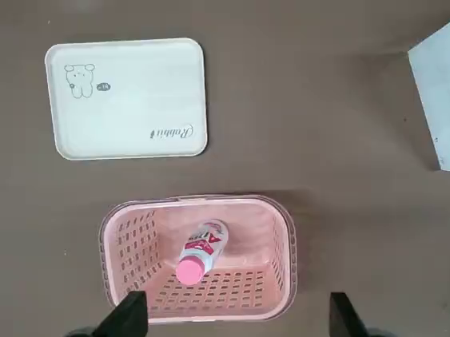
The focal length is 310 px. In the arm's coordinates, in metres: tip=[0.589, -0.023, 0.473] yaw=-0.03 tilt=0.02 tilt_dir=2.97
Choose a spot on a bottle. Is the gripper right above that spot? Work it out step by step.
Bottle: at (200, 251)
Going straight down, the gripper lands at: (259, 205)
Gap right in the picture: about -0.090 m
Gap up in the picture: about -0.070 m
Picture right, in the arm's axes = (cos(yaw), sin(yaw)) = (cos(-0.03), sin(-0.03)) = (1.000, -0.030)
Picture up, in the arm's axes = (-sin(yaw), cos(yaw)) = (0.030, 1.000)
Move = gap right * picture right + gap up * picture up = -0.090 * (1.000, -0.030) + (-0.070) * (0.030, 1.000) = (-0.092, -0.067) m
New position = tip + move = (0.589, -0.023) + (-0.092, -0.067) = (0.497, -0.090) m
Distance to move = sqrt((-0.092)^2 + (-0.067)^2) = 0.114 m
Lined up (within 0.02 m)? 0.114 >= 0.02, so no
